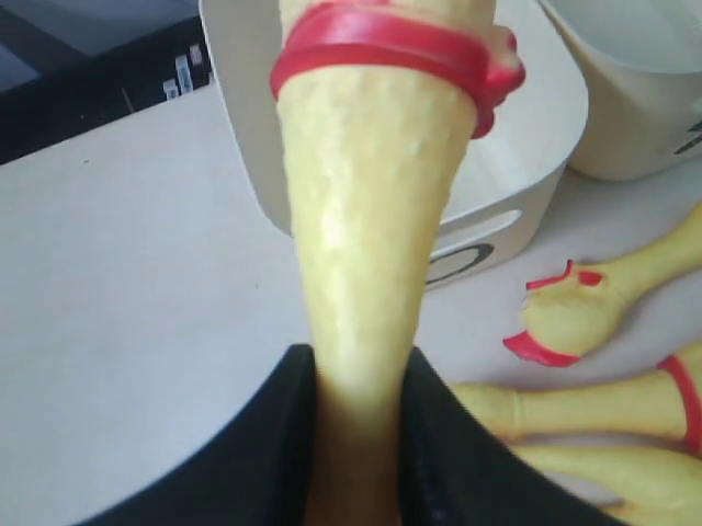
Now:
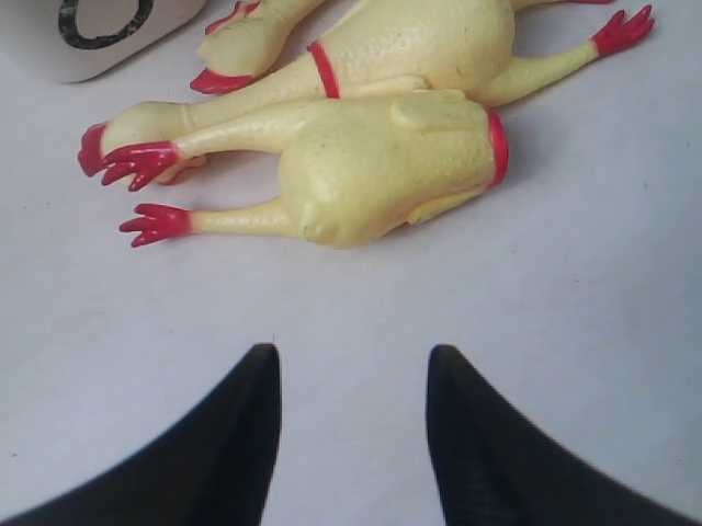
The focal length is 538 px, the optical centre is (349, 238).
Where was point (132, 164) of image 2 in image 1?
hidden
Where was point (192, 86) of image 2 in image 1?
[506, 343]
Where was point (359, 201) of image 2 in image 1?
out of view
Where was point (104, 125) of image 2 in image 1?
hidden
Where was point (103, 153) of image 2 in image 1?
hidden
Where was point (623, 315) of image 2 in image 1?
out of view
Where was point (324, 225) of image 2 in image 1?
out of view
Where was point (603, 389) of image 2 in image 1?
out of view
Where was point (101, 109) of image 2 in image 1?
hidden
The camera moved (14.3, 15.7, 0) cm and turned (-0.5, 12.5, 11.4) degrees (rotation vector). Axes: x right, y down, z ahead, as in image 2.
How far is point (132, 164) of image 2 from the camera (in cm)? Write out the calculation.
Match in image 1: hidden, so can't triangulate
Depth ≈ 31.3 cm
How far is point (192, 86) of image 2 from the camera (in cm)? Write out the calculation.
Match in image 1: (506, 343)
Lens distortion: small
Corrected for the turn = (506, 343) rotated by (0.5, -12.5, -11.4) degrees = (401, 314)
Disparity in y = 314 - 86 = 228 px
Pixels from centre = 314 - 238 = 76 px
Depth = (focal length * move down - pixels from centre * move ahead) / disparity = (538 * 15.7 - 76 * 0) / 228 = (8446.6 - 0) / 228 = 8446.6 / 228 = 37.0 cm
